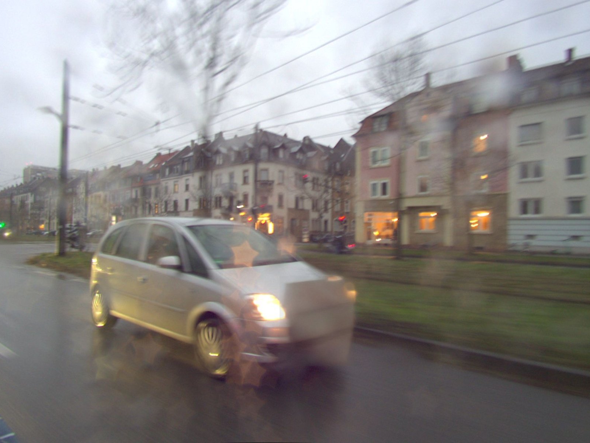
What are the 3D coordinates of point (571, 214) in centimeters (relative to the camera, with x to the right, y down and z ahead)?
(2196, -57, 3107)

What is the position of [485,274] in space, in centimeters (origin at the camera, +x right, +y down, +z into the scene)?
(647, 176, 1307)

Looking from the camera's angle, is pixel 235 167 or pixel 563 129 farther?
pixel 235 167

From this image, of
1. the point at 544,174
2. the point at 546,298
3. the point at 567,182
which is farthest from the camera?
the point at 544,174

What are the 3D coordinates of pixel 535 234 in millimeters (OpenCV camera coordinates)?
(19874, 1051, 32118)

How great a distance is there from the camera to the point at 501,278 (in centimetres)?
1193

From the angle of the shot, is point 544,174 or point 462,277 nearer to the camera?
point 462,277

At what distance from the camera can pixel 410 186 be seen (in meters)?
37.9

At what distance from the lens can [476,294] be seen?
820 cm

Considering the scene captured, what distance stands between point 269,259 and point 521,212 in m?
34.1

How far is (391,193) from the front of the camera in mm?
40256

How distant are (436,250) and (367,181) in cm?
1226

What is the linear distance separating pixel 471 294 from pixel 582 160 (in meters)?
29.7

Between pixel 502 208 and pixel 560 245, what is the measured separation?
499cm

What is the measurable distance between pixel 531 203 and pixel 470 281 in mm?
26377

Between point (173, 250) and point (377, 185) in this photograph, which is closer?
point (173, 250)

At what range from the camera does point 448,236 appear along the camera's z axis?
3617 cm

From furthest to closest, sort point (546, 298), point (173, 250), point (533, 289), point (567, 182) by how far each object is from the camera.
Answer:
1. point (567, 182)
2. point (533, 289)
3. point (546, 298)
4. point (173, 250)

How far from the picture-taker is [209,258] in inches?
214

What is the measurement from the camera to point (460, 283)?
10279mm

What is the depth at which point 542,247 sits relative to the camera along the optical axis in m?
31.8

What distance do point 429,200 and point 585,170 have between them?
42.3ft

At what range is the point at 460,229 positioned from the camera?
3582 cm
